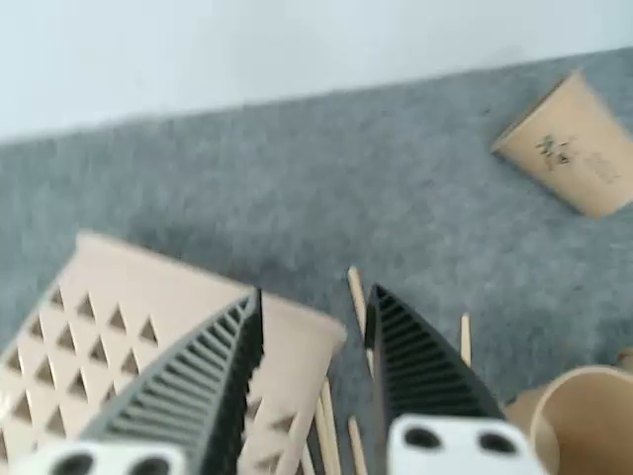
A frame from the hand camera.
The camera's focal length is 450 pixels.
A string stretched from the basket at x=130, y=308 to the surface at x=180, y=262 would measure 8 cm.
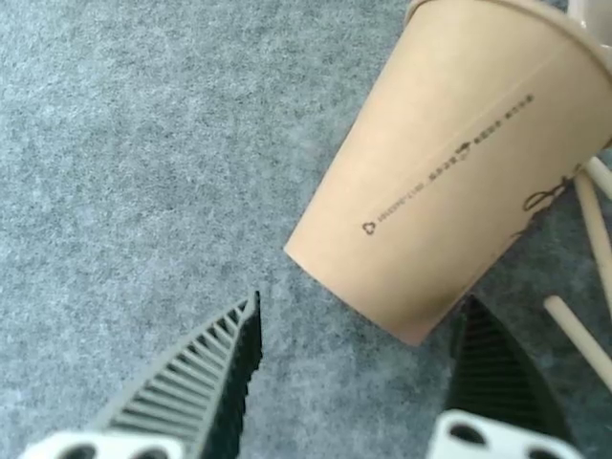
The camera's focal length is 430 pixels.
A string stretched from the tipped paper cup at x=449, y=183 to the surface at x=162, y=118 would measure 15 cm.
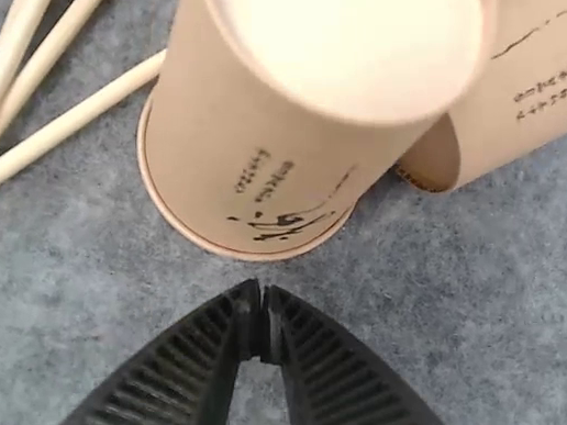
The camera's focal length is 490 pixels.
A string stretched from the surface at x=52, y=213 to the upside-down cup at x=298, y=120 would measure 9 cm.
